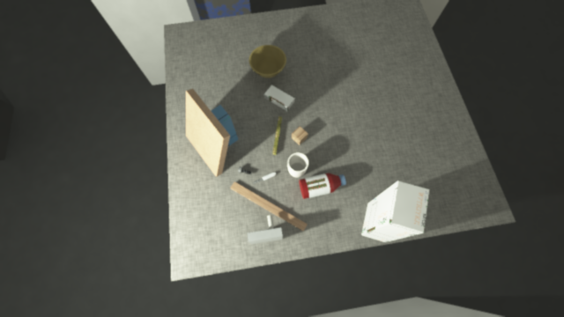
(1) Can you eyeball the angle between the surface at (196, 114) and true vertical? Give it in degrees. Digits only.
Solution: 20
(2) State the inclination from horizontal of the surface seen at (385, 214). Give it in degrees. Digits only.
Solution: 90
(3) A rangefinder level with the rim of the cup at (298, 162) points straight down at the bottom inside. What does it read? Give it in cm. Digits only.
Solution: 6
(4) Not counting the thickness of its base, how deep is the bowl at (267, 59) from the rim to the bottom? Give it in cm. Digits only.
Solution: 5
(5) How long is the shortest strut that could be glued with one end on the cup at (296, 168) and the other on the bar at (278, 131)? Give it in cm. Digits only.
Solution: 5
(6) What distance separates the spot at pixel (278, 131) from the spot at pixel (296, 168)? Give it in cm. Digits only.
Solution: 13
